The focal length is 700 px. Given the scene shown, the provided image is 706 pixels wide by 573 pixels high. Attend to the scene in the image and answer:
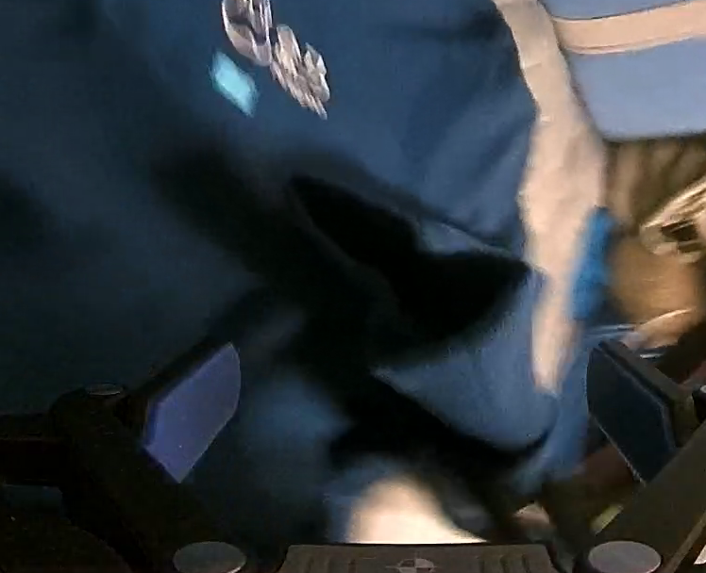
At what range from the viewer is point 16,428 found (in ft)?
0.316

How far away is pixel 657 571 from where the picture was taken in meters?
0.059

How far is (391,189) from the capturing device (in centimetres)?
29.4

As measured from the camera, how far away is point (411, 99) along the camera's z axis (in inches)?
11.89

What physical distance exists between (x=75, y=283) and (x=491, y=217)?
245 millimetres

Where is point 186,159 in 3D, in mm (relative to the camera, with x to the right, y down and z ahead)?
(-50, -37, 201)

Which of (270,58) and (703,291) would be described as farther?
(703,291)

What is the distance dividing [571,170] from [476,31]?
0.256 meters

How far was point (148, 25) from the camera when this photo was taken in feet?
0.592

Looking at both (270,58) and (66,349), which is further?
(270,58)

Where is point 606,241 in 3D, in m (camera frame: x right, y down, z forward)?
(0.245, -0.040, 0.640)

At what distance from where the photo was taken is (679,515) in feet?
0.220

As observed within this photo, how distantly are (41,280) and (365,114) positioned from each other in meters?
0.158

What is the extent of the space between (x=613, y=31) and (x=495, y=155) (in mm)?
213

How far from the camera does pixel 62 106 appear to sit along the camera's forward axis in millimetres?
161

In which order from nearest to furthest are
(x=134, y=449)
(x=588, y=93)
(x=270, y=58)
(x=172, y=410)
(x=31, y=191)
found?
(x=134, y=449), (x=172, y=410), (x=31, y=191), (x=270, y=58), (x=588, y=93)

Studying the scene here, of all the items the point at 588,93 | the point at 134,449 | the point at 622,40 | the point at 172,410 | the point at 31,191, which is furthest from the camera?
the point at 588,93

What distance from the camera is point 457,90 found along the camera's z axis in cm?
32.7

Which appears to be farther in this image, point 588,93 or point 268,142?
point 588,93

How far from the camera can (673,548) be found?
62mm

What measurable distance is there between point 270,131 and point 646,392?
162mm

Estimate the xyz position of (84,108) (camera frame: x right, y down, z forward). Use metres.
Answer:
(-0.071, -0.044, 0.167)

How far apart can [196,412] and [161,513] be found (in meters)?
0.047
